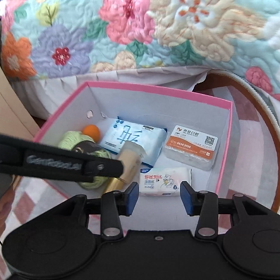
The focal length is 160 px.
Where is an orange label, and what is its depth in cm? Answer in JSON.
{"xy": [191, 146], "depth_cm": 25.6}
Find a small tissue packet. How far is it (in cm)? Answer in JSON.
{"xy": [163, 182], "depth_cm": 24.2}
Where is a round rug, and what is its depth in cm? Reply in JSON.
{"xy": [277, 151], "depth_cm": 19.5}
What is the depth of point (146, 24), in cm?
19.1
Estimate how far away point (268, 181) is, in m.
0.219
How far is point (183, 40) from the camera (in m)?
0.185
